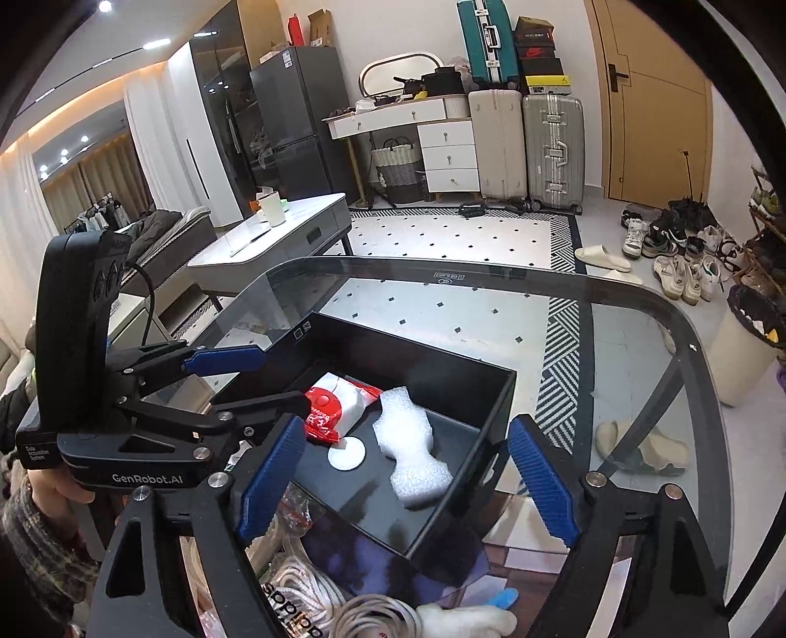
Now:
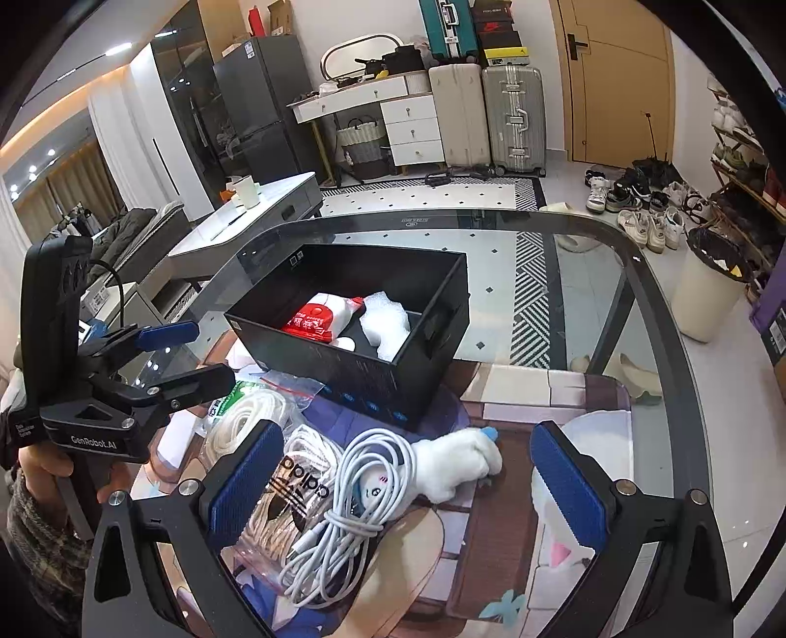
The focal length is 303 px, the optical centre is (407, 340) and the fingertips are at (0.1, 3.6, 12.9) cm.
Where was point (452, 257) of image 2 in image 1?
[499, 374]
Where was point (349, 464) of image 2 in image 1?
[344, 623]
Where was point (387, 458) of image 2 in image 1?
[389, 623]
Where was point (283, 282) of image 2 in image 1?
[285, 355]
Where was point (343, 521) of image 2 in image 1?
out of view
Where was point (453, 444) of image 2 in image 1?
[465, 626]
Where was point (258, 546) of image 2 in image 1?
out of view
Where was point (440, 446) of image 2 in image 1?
[451, 621]
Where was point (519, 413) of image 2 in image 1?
[543, 563]
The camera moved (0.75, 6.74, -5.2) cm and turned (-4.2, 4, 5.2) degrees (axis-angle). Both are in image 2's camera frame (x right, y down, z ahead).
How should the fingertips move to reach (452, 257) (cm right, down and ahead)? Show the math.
Match in image 1: (499, 374)
Lens distortion: small
Corrected for the turn = (499, 374) rotated by (4.2, -4, -5.2) degrees = (478, 344)
Disparity in y = 344 - 257 = 87 px
Pixels from centre = 344 - 340 = 4 px
Depth = (focal length * move down - pixels from centre * move ahead) / disparity = (303 * 6.74 - 4 * (-5.2)) / 87 = (2042.22 - (-20.8)) / 87 = 2063.02 / 87 = 23.7 cm
Right of the camera ≈ 3.6 cm
Down from the camera ≈ -6.7 cm
Offset = (right, down, depth) - fingertips = (3.6, -6.7, 23.7) - (0.1, 3.6, 12.9) = (3.5, -10.3, 10.8) cm
Between the fingers? no
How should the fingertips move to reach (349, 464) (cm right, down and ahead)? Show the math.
Match in image 1: (344, 623)
Lens distortion: too large to triangulate
Depth ≈ 16.2 cm
Right of the camera ≈ -3.4 cm
Down from the camera ≈ 7.1 cm
Offset = (right, down, depth) - fingertips = (-3.4, 7.1, 16.2) - (0.1, 3.6, 12.9) = (-3.5, 3.5, 3.3) cm
Between the fingers? no
